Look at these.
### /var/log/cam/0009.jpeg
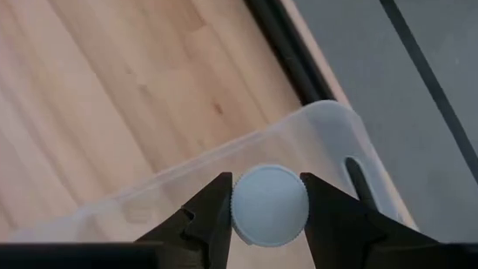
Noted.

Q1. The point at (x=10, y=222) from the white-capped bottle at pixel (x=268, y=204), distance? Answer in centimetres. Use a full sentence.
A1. The direct distance between the point at (x=10, y=222) and the white-capped bottle at pixel (x=268, y=204) works out to 19.6 cm.

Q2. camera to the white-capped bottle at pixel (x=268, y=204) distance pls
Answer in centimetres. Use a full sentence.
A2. Looking through the camera, the white-capped bottle at pixel (x=268, y=204) is about 9.7 cm away.

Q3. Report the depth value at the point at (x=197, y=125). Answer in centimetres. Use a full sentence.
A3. The point at (x=197, y=125) lies at roughly 22.4 cm from the camera.

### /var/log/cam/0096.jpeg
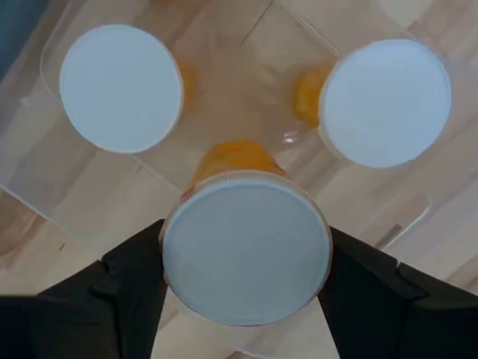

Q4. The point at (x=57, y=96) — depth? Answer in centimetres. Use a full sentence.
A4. The camera is separated from the point at (x=57, y=96) by 17.7 cm.

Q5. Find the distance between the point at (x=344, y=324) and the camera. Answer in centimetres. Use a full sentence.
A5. The distance from the camera to the point at (x=344, y=324) comes out to 8.3 cm.

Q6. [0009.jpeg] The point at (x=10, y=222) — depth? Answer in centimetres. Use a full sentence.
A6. From the lens, the point at (x=10, y=222) is about 19.5 cm away.

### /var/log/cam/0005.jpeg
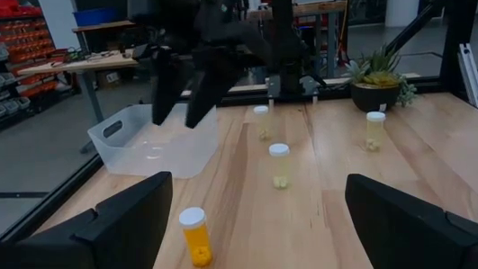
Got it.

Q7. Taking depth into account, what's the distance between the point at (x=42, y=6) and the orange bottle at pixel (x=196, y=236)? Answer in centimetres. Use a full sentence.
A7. The 3D distance between the point at (x=42, y=6) and the orange bottle at pixel (x=196, y=236) comes to 522.8 cm.

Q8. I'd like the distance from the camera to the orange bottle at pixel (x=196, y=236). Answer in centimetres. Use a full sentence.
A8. The camera depth at the orange bottle at pixel (x=196, y=236) is 28.9 cm.

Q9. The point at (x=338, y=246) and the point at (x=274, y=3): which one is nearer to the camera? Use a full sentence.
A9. In this photo, of the point at (x=338, y=246) and the point at (x=274, y=3), the one closer to the camera is the point at (x=338, y=246).

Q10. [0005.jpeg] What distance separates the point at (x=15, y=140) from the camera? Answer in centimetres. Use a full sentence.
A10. The camera is separated from the point at (x=15, y=140) by 321.4 cm.

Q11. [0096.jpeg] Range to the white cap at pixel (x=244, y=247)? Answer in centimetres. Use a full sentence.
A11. The camera depth at the white cap at pixel (x=244, y=247) is 7.7 cm.

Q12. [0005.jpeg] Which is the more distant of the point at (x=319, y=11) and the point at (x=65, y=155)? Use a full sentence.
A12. Ranking the point at (x=319, y=11) and the point at (x=65, y=155) by depth, the farther comes out as the point at (x=65, y=155).

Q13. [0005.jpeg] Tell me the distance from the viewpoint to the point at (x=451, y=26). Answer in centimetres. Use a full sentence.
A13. The point at (x=451, y=26) has a depth from the camera of 62.8 cm.

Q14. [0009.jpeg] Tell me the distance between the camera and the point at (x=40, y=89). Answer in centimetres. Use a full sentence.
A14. Seen from the camera, the point at (x=40, y=89) lies at a depth of 20.3 cm.

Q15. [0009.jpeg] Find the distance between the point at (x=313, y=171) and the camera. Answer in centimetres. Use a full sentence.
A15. The distance between the lens and the point at (x=313, y=171) is 24.1 cm.

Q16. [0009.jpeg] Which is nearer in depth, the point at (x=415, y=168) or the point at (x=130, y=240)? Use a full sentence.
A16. Between the point at (x=415, y=168) and the point at (x=130, y=240), the one that comes first in depth is the point at (x=130, y=240).

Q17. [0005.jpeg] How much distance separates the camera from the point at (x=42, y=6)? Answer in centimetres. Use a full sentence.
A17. The point at (x=42, y=6) is at a depth of 423.0 cm.

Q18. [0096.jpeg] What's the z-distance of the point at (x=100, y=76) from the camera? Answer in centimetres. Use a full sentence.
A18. The point at (x=100, y=76) lies at roughly 10.7 cm from the camera.

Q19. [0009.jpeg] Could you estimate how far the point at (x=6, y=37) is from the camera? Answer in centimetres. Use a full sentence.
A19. The depth of the point at (x=6, y=37) is 20.1 cm.

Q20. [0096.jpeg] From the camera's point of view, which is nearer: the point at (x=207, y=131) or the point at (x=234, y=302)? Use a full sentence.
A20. In the comparison between the point at (x=207, y=131) and the point at (x=234, y=302), the closer to the camera is the point at (x=234, y=302).

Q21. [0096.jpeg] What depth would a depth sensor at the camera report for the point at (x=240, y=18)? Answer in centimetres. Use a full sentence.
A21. The point at (x=240, y=18) has a depth from the camera of 17.0 cm.

